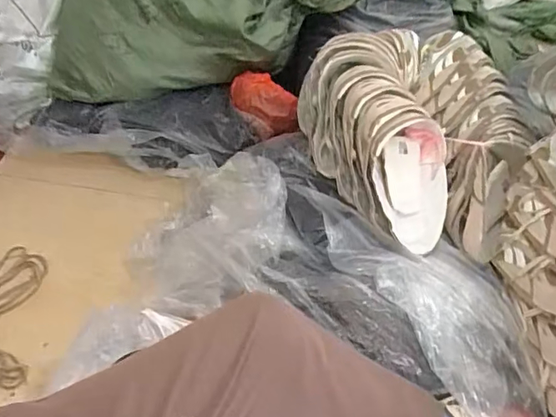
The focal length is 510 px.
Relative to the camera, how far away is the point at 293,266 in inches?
33.31

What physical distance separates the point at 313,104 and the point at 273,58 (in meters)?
0.342

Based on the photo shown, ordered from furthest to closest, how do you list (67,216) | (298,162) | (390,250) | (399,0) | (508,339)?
(399,0) → (67,216) → (298,162) → (390,250) → (508,339)

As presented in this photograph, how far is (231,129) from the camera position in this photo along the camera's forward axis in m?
1.119

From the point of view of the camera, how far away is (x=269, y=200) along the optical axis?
0.795 meters

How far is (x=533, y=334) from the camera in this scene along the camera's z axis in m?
0.762

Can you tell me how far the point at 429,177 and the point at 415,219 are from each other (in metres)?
0.081

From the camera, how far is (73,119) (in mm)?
1156

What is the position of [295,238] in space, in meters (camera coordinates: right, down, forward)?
(0.028, 0.051, 0.852)

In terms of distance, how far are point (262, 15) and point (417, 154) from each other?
0.550 m

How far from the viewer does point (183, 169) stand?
1.109 m

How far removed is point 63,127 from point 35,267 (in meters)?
0.349

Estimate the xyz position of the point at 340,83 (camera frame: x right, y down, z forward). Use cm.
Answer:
(10.6, -21.2, 87.3)

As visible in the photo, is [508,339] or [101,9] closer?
[508,339]

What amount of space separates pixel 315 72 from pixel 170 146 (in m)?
0.368

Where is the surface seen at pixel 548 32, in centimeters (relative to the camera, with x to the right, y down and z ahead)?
(88.9, -57.7, 168.5)

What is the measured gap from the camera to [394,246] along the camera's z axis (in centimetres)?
81.5

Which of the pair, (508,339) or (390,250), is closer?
(508,339)

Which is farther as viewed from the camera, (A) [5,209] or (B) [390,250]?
(A) [5,209]

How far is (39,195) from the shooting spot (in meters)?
1.136

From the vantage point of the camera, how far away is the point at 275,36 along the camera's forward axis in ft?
3.866

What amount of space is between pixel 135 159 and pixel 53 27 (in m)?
0.368

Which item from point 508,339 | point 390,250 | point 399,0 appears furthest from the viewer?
point 399,0
